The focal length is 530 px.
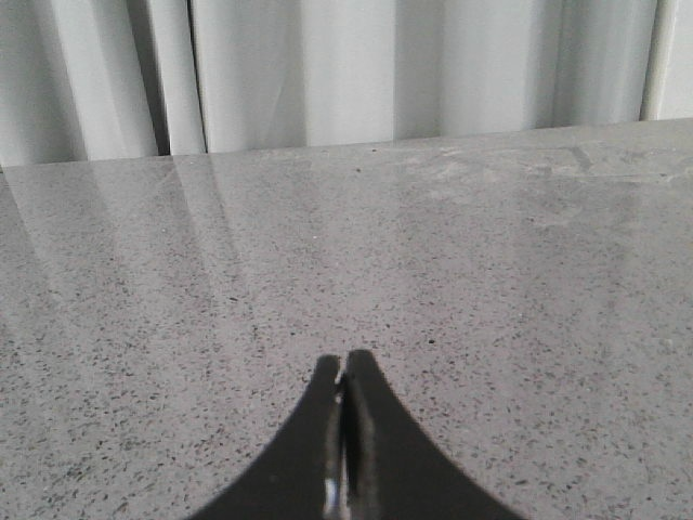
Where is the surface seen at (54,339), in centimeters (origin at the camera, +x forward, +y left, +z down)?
(30.1, 16.1, 5.2)

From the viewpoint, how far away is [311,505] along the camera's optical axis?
0.063 metres

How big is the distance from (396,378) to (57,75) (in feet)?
1.971

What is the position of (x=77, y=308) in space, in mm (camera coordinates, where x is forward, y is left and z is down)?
(332, 164, 37)

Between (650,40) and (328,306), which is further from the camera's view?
(650,40)

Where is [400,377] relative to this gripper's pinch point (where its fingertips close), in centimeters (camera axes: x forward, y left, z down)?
(13.5, -2.4, 2.9)

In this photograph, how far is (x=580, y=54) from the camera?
2.057 feet

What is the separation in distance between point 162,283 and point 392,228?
0.562 ft

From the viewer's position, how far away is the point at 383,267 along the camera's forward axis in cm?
35.3

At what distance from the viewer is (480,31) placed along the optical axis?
1.983 feet

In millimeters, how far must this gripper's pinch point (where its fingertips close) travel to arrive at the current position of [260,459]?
44

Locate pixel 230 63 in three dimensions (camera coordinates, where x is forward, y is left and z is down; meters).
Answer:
(0.612, 0.129, -0.210)

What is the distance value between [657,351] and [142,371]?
251mm

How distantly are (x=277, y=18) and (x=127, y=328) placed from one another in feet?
1.387

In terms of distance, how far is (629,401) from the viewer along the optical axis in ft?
0.746

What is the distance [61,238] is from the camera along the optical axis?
1.427 feet

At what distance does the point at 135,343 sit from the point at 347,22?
1.461 feet

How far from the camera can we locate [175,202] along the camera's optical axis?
499mm

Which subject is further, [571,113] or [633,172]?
[571,113]

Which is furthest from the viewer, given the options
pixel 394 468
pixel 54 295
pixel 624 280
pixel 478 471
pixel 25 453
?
pixel 54 295

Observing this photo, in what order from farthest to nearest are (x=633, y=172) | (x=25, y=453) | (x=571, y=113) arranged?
(x=571, y=113) > (x=633, y=172) > (x=25, y=453)

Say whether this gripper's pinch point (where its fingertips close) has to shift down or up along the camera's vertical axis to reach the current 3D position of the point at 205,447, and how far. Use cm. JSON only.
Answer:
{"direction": "down", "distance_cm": 5.0}

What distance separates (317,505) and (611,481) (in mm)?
172

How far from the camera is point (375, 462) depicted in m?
0.073

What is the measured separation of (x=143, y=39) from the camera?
2.020 ft

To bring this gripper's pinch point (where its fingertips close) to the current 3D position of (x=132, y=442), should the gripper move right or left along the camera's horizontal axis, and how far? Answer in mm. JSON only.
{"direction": "left", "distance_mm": 91}

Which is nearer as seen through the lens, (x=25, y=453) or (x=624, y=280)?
(x=25, y=453)
